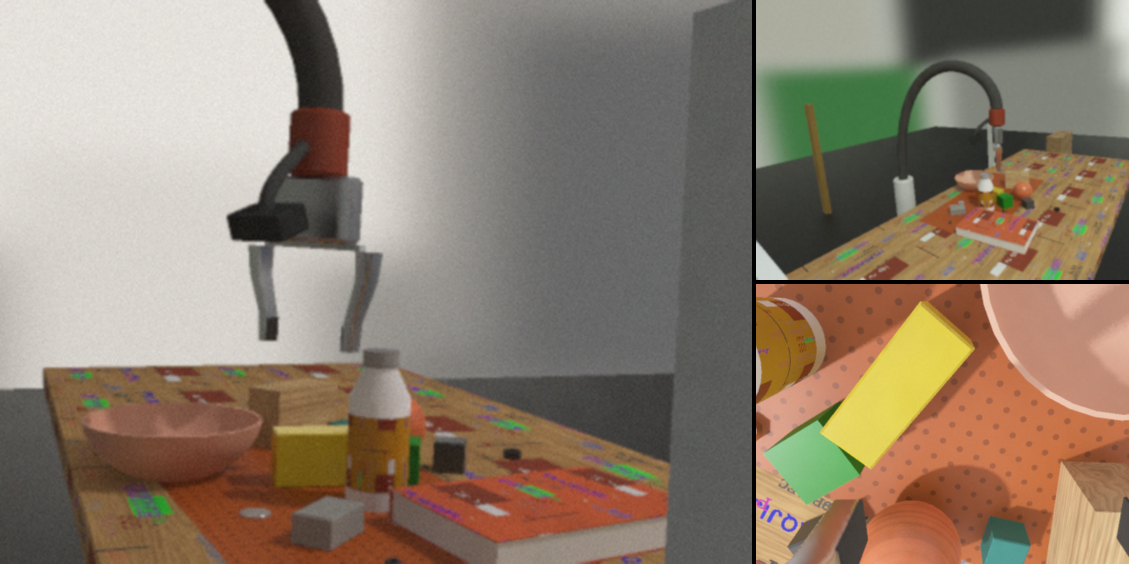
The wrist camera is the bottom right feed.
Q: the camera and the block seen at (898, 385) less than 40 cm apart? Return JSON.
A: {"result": true}
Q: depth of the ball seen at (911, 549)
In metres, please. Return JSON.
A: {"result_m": 0.191}
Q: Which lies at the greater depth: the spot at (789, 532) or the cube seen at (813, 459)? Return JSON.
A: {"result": "spot at (789, 532)"}
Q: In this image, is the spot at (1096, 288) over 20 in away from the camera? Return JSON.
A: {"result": false}
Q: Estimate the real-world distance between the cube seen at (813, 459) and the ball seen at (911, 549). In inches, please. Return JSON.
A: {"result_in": 2.9}
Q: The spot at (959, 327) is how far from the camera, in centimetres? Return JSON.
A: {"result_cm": 20.5}
